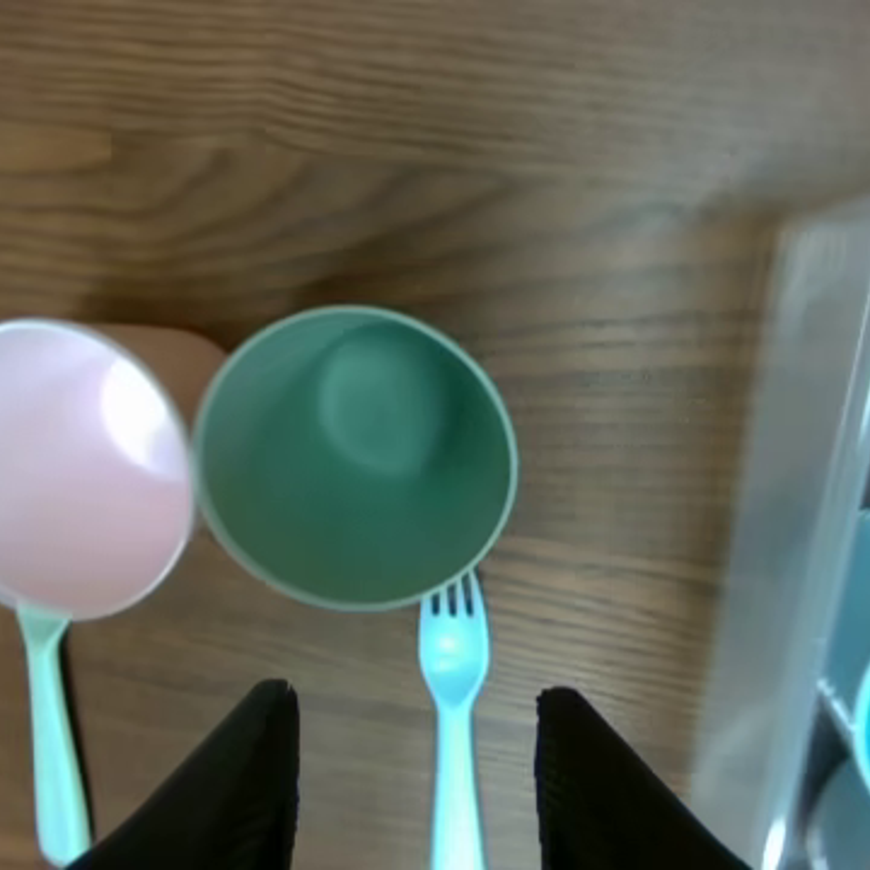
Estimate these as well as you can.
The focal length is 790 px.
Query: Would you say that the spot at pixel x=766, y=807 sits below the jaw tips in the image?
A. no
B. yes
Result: B
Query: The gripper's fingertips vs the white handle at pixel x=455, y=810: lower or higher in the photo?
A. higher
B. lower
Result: A
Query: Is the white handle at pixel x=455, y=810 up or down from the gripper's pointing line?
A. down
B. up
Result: A
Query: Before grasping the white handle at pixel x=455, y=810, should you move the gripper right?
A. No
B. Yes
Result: B
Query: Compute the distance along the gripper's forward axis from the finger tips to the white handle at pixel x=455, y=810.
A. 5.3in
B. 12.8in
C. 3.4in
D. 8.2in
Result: A
